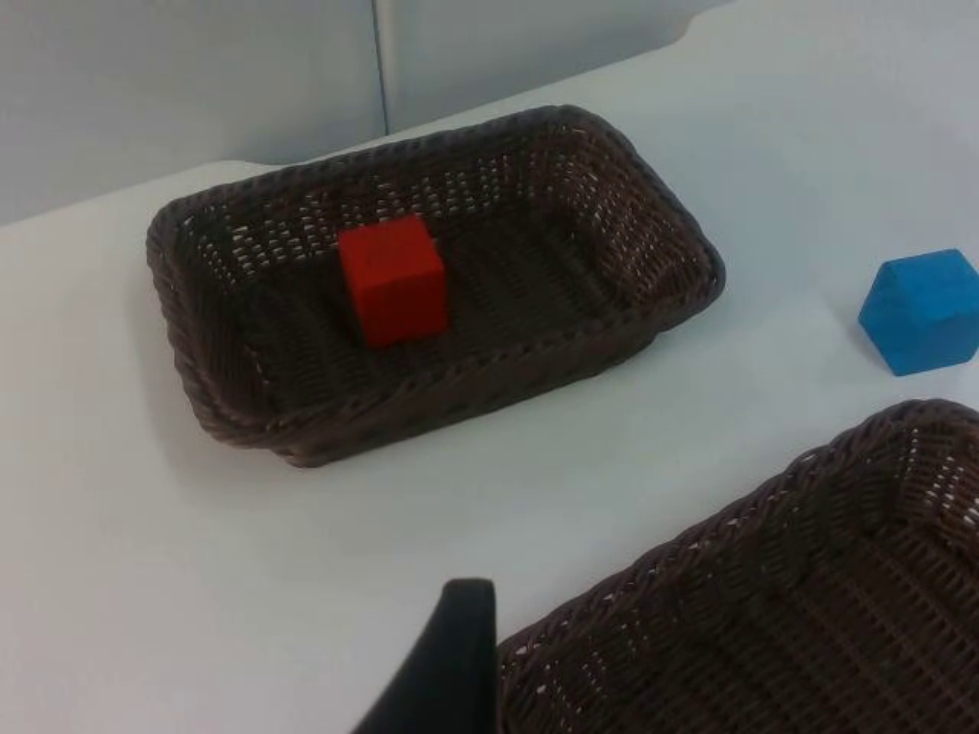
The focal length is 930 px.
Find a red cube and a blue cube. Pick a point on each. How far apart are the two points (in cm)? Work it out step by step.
Red cube: at (389, 259), depth ≈ 51.6 cm
Blue cube: at (920, 314), depth ≈ 52.4 cm
Difference across the image ≈ 29.5 cm
Depth difference = 52.4 - 51.6 = 0.8 cm
Total distance = √(difference across the image² + depth difference²) = √(29.5² + 0.8²) = 29.5 cm
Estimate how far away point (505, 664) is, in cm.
38.2
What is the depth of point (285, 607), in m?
0.46
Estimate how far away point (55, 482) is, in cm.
50.6
